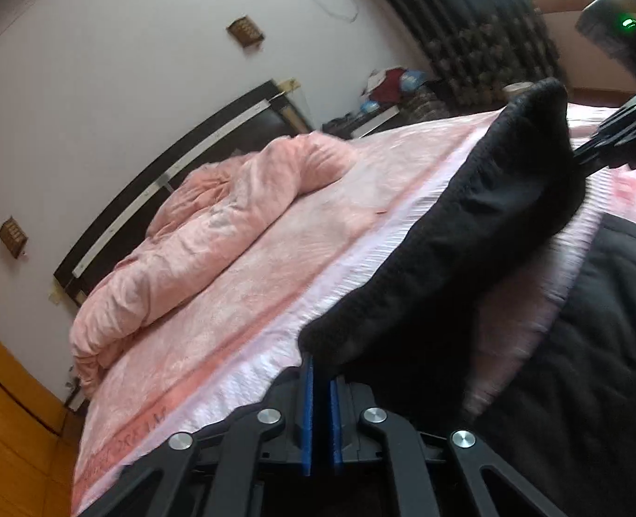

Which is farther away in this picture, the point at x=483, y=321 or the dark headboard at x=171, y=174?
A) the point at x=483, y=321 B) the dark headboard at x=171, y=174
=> B
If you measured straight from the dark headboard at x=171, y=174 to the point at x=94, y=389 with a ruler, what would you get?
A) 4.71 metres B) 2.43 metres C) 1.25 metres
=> C
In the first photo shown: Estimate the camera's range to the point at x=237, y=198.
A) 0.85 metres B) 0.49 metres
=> A
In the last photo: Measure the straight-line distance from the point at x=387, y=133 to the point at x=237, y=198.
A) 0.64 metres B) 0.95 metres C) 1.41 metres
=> A
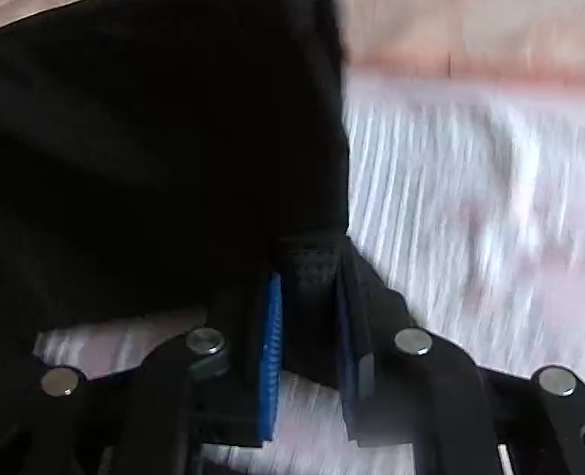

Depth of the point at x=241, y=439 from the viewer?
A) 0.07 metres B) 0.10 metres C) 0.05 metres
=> A
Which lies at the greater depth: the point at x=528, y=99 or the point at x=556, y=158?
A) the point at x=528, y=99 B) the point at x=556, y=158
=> A
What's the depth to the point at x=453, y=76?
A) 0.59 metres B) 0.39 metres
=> B
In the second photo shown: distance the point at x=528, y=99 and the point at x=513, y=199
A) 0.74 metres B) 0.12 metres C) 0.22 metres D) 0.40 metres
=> B
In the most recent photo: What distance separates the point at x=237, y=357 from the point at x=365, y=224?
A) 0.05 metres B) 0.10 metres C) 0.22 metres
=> C
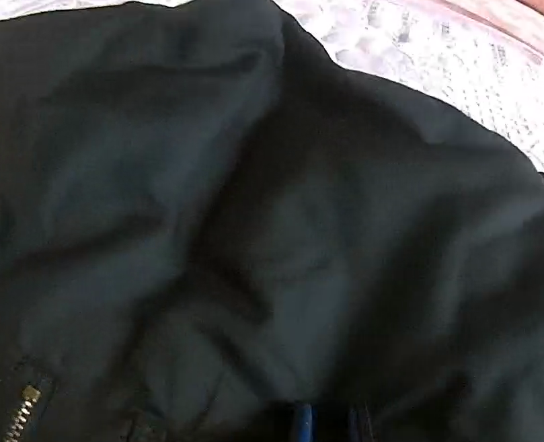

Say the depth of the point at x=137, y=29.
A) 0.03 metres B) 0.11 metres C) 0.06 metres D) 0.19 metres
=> D
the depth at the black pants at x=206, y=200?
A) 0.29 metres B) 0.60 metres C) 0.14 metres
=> C
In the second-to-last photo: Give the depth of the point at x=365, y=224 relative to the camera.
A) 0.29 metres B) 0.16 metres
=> A
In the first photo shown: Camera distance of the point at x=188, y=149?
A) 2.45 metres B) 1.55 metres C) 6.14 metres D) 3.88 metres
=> B
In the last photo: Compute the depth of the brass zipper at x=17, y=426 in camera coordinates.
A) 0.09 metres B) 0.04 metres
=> A
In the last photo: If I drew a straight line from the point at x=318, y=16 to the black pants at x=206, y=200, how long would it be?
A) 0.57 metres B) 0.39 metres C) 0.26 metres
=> C
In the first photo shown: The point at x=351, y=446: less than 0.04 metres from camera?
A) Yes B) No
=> B
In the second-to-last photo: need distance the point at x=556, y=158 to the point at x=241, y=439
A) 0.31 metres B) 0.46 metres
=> A
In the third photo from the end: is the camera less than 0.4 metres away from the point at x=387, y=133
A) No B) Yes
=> A
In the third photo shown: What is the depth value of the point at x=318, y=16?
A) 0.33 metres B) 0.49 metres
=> A
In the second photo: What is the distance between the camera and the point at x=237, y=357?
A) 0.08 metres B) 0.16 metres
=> A
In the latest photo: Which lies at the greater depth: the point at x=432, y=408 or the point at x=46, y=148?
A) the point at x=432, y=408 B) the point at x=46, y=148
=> B
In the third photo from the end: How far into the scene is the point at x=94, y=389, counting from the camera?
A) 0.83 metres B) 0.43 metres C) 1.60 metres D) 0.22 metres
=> A
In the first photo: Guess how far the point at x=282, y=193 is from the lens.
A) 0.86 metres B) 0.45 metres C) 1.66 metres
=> A
